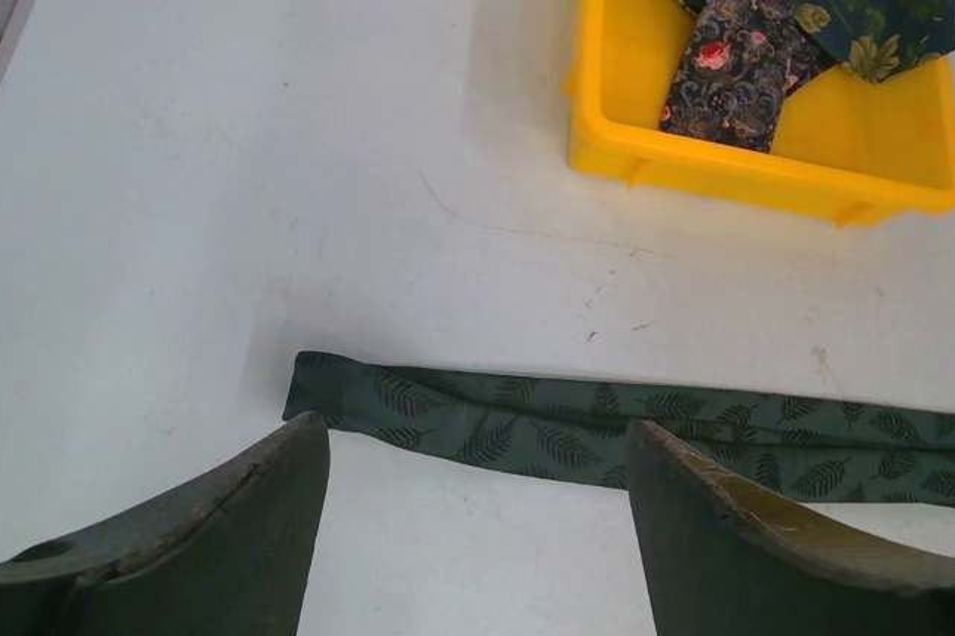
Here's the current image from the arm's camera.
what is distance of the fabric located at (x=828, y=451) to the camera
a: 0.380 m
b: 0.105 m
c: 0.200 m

a: 0.380 m

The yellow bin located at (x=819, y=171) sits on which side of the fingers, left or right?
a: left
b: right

b: right

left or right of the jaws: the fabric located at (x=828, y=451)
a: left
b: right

b: right

